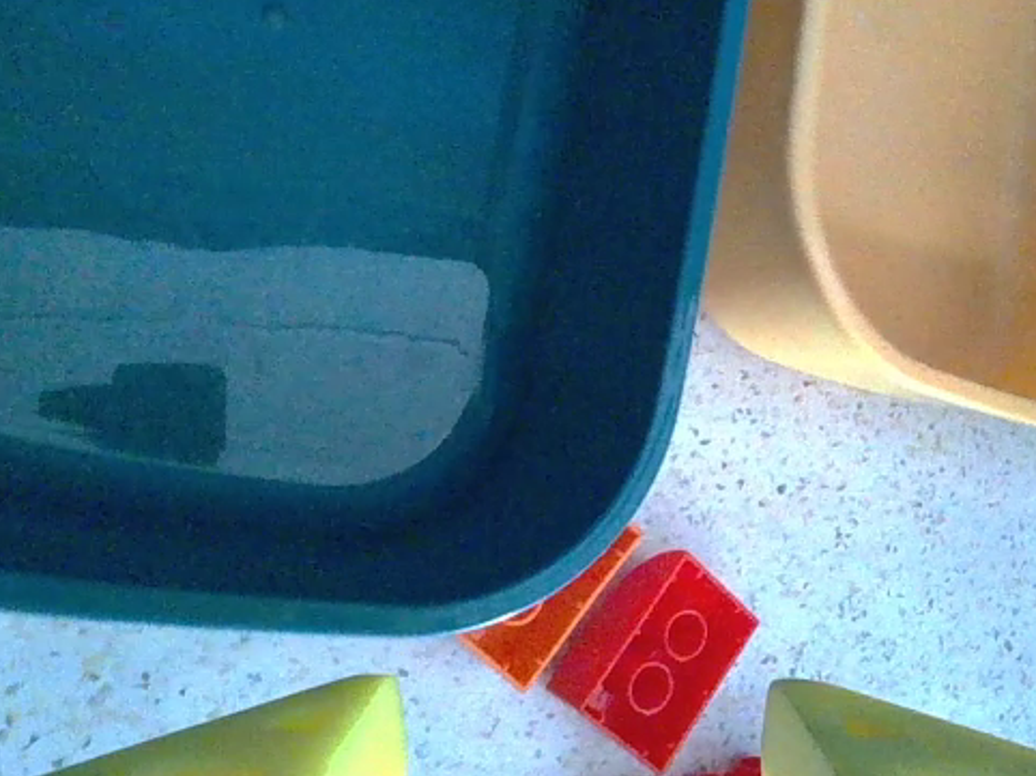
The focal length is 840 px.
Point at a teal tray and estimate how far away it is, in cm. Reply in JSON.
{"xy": [269, 157], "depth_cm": 18.7}
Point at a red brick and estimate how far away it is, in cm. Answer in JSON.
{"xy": [652, 656], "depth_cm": 21.4}
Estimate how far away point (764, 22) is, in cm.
17.2
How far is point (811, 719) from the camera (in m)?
0.078
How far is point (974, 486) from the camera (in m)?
0.293
